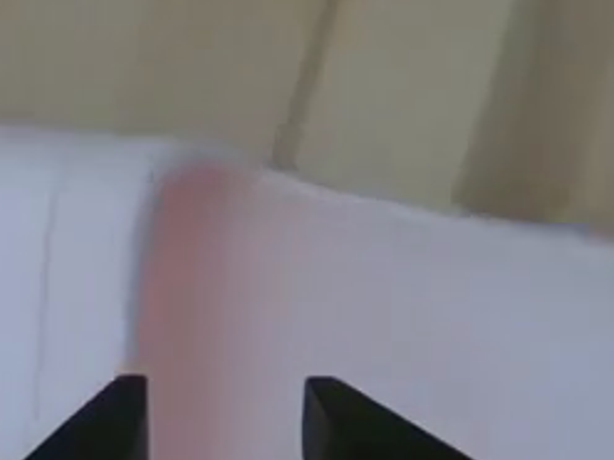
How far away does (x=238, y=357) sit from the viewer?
188 mm

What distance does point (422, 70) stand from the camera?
0.21m

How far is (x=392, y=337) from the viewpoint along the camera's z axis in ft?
0.61

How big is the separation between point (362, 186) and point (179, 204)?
2.49 inches

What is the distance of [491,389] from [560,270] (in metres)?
0.03

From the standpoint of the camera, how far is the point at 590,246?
7.13 inches

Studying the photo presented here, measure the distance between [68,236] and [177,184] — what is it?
0.083 feet

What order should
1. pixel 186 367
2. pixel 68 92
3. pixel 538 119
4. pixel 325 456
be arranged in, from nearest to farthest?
pixel 325 456 < pixel 186 367 < pixel 538 119 < pixel 68 92

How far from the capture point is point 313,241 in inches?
7.49

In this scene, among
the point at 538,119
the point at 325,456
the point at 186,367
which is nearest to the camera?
the point at 325,456

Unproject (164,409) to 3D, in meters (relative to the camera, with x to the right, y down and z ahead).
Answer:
(-0.031, 0.039, 0.168)

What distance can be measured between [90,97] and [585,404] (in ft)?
0.49

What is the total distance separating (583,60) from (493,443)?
0.09m

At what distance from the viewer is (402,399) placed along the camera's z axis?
0.606 ft

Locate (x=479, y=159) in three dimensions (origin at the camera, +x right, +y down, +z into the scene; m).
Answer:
(0.041, -0.017, 0.209)

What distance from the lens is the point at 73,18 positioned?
0.23 meters

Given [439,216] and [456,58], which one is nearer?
[439,216]

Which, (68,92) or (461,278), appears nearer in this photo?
(461,278)

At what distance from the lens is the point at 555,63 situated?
20.8cm

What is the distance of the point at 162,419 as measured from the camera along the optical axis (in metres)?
0.17

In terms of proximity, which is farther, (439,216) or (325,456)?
(439,216)

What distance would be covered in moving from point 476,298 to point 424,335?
0.045 feet

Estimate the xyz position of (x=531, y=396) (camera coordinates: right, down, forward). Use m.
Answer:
(0.046, 0.036, 0.179)
